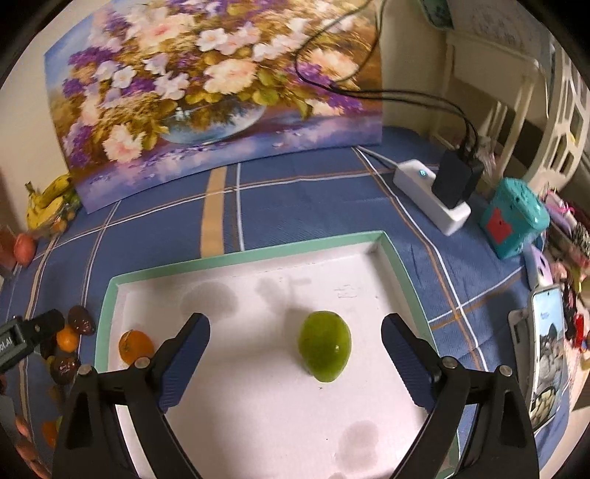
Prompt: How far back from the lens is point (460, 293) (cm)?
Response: 18.6 centimetres

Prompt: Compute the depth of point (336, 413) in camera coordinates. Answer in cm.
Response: 13.9 centimetres

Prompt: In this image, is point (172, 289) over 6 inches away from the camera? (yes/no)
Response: Yes

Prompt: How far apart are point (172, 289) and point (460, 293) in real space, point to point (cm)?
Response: 29.9 centimetres

